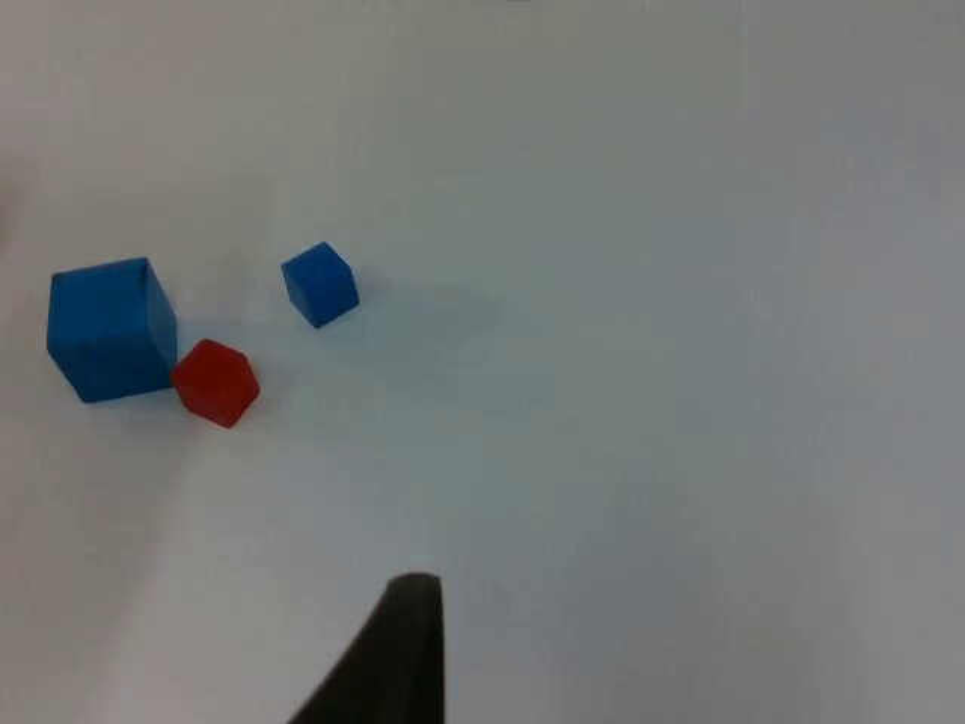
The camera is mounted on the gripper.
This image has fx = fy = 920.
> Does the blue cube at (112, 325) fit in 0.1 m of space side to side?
yep
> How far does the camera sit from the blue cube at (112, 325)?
The camera is 0.452 m from the blue cube at (112, 325).
